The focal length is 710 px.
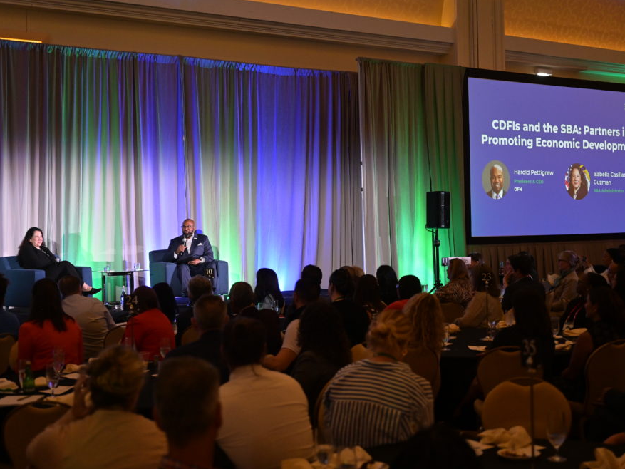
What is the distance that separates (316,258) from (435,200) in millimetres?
1973

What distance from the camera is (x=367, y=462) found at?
7.64 ft

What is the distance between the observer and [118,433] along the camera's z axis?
2.02 m

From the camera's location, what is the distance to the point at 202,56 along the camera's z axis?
1001 cm

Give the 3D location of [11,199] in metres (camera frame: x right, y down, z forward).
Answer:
(-3.75, -0.44, 8.80)

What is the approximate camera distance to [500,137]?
460 inches

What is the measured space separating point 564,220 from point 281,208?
5.10 m

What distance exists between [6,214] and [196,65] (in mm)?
3212

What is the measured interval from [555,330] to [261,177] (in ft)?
20.3

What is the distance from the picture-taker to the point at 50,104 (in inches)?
352

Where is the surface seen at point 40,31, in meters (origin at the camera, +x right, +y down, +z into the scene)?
(-3.45, -2.57, 8.97)

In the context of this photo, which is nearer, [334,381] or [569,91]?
[334,381]

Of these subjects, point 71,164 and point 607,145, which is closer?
point 71,164

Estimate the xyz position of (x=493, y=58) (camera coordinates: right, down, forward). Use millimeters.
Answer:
(2993, -2917, 11763)

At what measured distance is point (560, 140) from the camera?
480 inches

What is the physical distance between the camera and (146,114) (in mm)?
9550

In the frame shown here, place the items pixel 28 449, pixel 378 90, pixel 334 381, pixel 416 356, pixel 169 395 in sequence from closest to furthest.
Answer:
pixel 169 395 → pixel 28 449 → pixel 334 381 → pixel 416 356 → pixel 378 90

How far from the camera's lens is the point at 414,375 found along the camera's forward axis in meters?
2.62

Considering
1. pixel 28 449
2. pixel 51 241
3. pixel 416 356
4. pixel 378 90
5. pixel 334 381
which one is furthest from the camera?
pixel 378 90

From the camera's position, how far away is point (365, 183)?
1085 cm

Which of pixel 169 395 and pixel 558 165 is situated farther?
pixel 558 165

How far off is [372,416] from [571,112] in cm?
1109

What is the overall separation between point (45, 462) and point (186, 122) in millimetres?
7969
